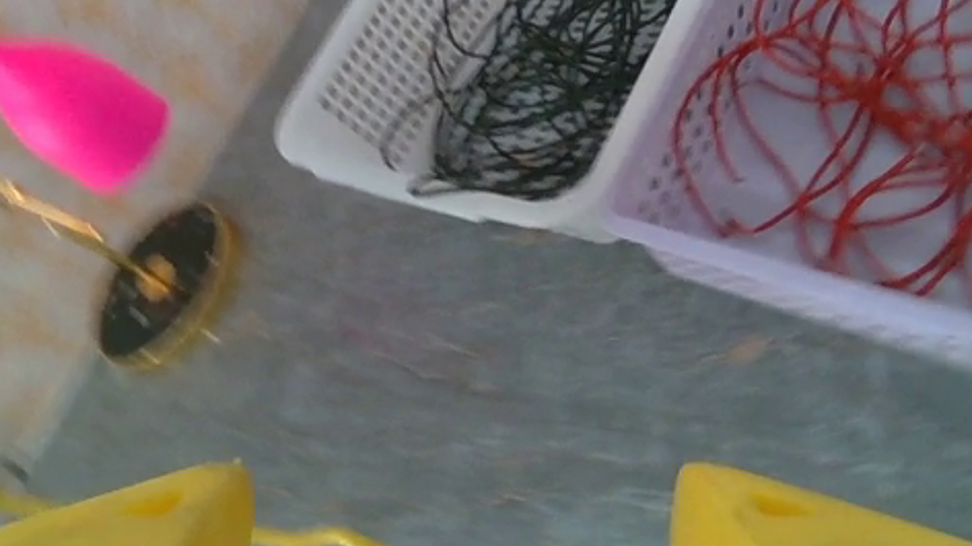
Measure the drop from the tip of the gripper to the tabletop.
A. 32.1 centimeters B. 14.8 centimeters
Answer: A
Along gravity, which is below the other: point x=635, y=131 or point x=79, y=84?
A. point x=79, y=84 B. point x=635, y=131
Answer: B
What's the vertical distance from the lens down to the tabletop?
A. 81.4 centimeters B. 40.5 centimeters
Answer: B
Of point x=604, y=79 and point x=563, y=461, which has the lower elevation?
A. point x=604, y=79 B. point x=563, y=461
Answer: B
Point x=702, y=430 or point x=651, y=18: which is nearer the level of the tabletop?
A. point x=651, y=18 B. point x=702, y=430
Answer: B
